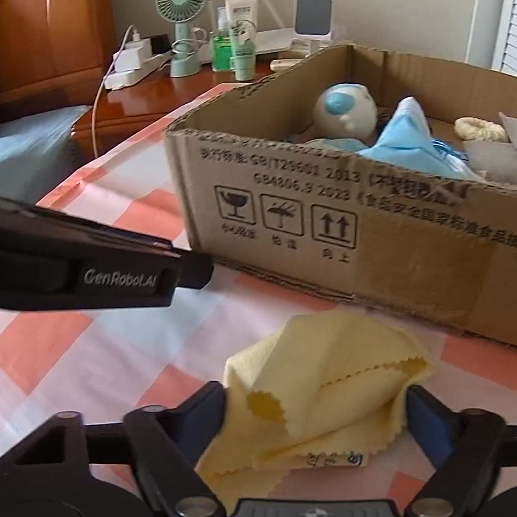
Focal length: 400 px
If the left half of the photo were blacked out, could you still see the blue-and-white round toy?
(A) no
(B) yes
(B)
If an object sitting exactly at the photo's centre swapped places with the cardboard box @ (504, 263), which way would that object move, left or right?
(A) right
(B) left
(A)
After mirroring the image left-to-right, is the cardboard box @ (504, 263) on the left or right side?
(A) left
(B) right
(A)
